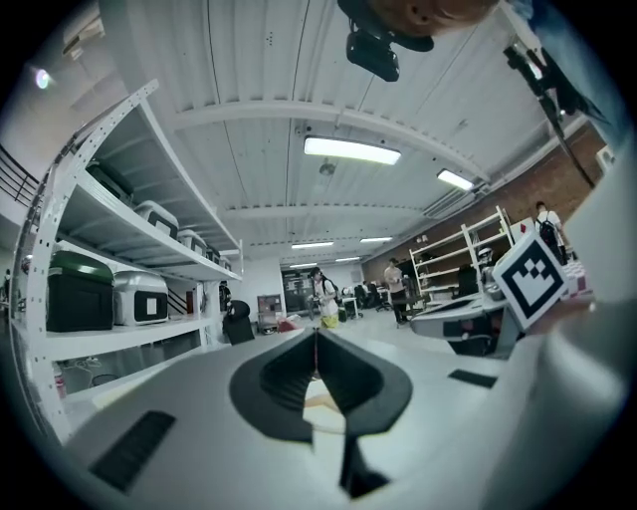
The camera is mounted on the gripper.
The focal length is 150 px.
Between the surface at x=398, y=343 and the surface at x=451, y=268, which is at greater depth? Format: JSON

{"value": "surface at x=451, y=268"}

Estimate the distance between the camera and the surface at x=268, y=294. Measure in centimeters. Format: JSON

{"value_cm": 510}

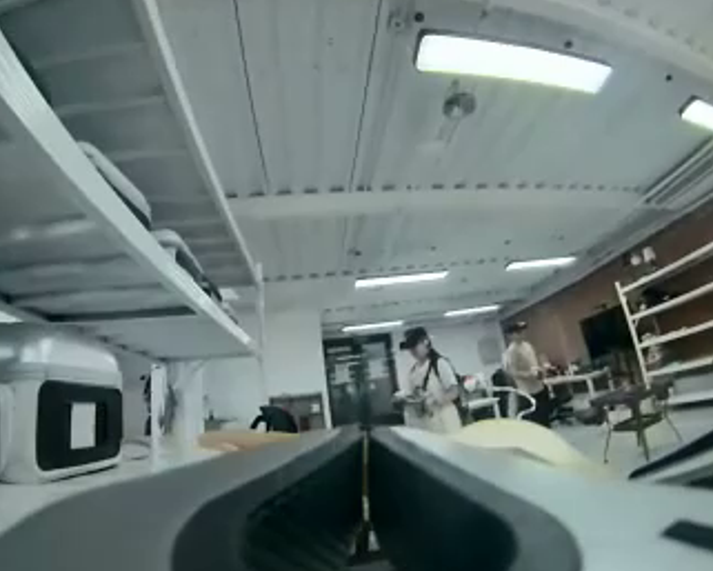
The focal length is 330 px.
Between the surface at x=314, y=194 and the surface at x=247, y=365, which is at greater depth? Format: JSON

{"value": "surface at x=247, y=365"}

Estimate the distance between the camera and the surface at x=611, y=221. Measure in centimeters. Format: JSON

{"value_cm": 414}

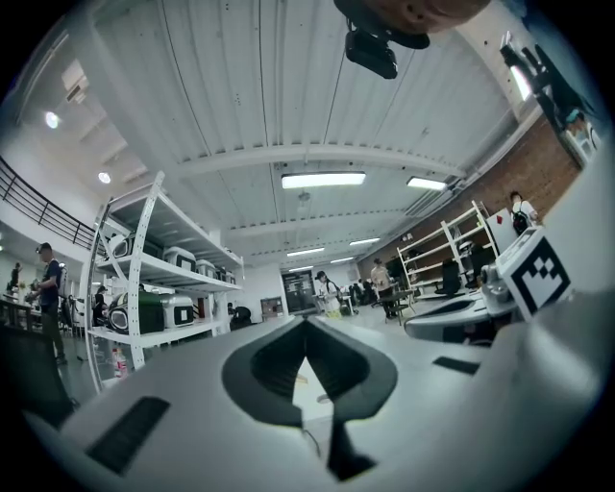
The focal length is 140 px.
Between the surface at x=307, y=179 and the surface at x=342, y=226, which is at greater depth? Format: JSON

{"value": "surface at x=342, y=226"}

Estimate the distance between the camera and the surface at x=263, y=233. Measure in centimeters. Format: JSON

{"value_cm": 337}

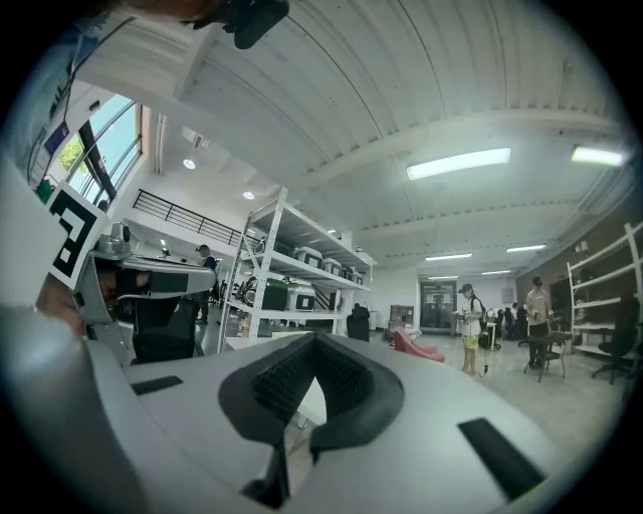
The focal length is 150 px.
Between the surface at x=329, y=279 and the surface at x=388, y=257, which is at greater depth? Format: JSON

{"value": "surface at x=388, y=257"}

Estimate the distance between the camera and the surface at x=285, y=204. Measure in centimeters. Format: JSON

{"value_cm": 117}

